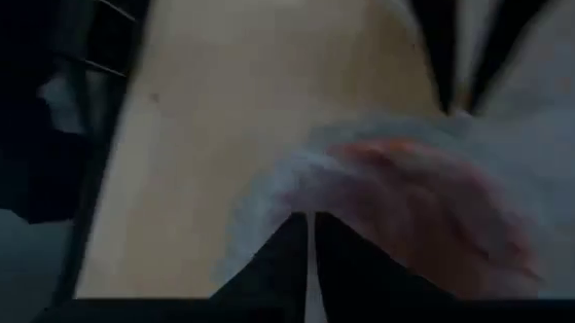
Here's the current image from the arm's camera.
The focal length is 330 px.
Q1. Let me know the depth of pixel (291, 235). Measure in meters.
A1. 0.083 m

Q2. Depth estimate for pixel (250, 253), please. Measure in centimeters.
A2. 22.5 cm

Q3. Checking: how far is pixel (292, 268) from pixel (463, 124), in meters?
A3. 0.180 m

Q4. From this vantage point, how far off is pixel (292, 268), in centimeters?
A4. 6.5 cm

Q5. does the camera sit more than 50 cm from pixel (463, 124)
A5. no

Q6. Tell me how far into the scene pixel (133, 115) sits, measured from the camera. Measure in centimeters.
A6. 25.1 cm

